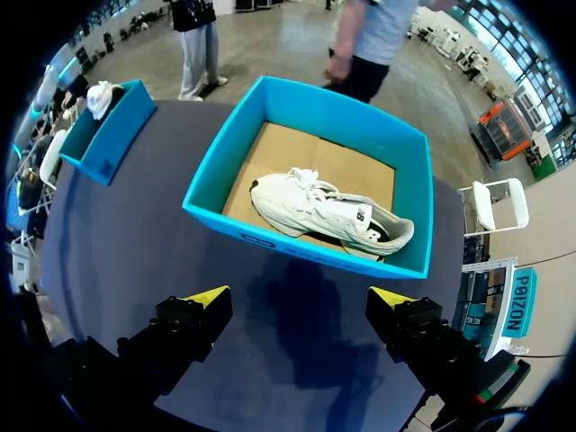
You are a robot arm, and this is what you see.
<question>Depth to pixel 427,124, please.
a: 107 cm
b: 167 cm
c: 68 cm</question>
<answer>b</answer>
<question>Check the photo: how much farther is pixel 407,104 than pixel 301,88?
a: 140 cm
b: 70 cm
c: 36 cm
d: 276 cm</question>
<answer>a</answer>
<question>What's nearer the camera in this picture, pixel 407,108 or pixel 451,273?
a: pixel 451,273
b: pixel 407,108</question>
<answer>a</answer>
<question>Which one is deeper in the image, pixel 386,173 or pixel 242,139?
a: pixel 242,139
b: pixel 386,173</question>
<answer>b</answer>
